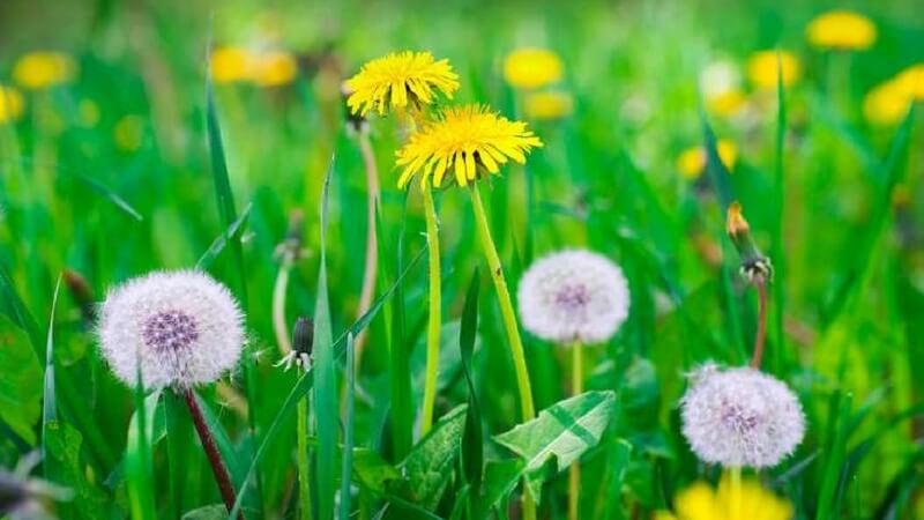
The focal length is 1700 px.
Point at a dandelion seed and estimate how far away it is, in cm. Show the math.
Location: (171, 329)
Endpoints: (98, 329), (243, 329)
Size in pixels = 243 - 98 = 145 px
Actual size ≈ 4.3 cm
Distance from the camera = focal length * actual size / size in pixels = 1700 * 4.3 / 145 = 50.4 cm
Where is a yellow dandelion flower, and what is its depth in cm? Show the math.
Location: (464, 146)
Endpoints: (396, 161), (530, 131)
Size in pixels = sqrt((530 - 396)^2 + (161 - 131)^2) = 137 px
Actual size ≈ 4.1 cm
Distance from the camera = focal length * actual size / size in pixels = 1700 * 4.1 / 137 = 50.9 cm
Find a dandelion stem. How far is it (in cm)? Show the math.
Location: (432, 311)
Endpoints: (425, 433), (430, 186)
Size in pixels = sqrt((430 - 425)^2 + (433 - 186)^2) = 247 px
Actual size ≈ 7.8 cm
Distance from the camera = focal length * actual size / size in pixels = 1700 * 7.8 / 247 = 53.7 cm
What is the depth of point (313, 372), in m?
0.514
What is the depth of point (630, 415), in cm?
62.0
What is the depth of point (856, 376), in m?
0.687
